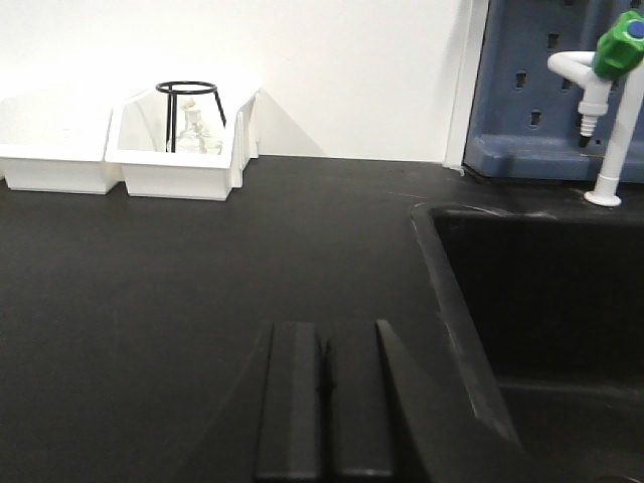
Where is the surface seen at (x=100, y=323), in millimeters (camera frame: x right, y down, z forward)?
(-178, 80, 405)

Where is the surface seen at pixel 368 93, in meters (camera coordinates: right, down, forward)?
(0.076, -0.210, 0.794)

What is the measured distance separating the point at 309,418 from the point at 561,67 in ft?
1.898

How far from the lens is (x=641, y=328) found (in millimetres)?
690

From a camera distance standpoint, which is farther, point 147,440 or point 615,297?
point 615,297

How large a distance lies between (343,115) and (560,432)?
21.73 inches

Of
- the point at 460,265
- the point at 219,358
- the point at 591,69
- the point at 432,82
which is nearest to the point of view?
the point at 219,358

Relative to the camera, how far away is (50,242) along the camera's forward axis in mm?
531

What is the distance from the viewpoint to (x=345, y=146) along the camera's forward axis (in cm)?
83.3

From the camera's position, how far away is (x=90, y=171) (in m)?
0.634

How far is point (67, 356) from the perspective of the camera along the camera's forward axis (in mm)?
368

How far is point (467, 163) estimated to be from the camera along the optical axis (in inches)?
31.22

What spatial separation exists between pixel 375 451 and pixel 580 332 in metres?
0.724

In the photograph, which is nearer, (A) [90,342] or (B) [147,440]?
(B) [147,440]

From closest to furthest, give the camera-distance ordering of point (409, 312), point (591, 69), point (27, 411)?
1. point (27, 411)
2. point (409, 312)
3. point (591, 69)

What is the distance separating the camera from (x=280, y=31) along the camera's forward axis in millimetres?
760

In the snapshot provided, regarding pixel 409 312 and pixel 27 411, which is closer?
pixel 27 411

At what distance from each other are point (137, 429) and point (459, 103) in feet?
2.161

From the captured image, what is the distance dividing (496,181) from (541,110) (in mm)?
139

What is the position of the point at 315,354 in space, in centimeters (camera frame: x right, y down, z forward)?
(-0.1, 2.6, 9.9)

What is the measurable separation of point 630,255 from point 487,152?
8.95 inches

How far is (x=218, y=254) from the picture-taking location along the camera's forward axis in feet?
1.700

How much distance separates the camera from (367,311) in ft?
1.427
